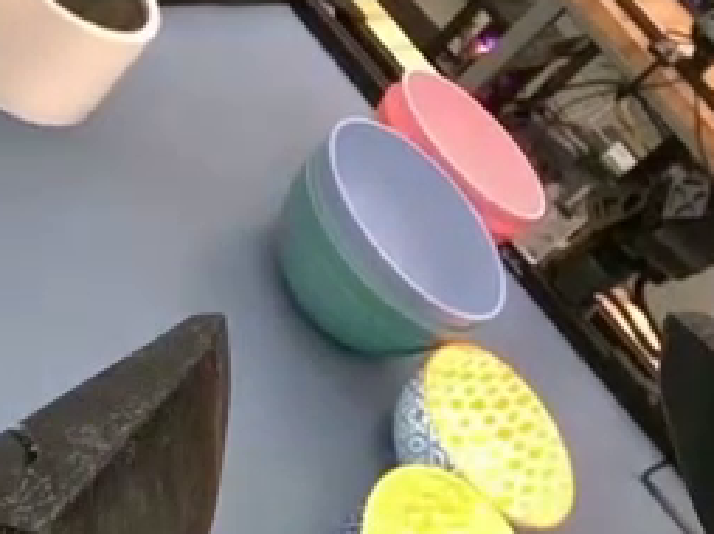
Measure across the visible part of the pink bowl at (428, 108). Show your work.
Physical size: about 14.8 cm
Edges: (402, 83), (536, 219)
Size in the image = sqrt((536 - 402)^2 + (219 - 83)^2) = 191 px
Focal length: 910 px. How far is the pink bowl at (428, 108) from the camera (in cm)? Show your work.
Depth = focal length * physical size / size in the image = 910 * 14.8 / 191 = 70.5 cm
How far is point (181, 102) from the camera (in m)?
0.62
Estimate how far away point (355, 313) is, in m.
0.54
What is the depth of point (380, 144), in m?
0.60
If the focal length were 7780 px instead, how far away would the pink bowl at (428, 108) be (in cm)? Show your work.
Depth = focal length * physical size / size in the image = 7780 * 14.8 / 191 = 602.8 cm
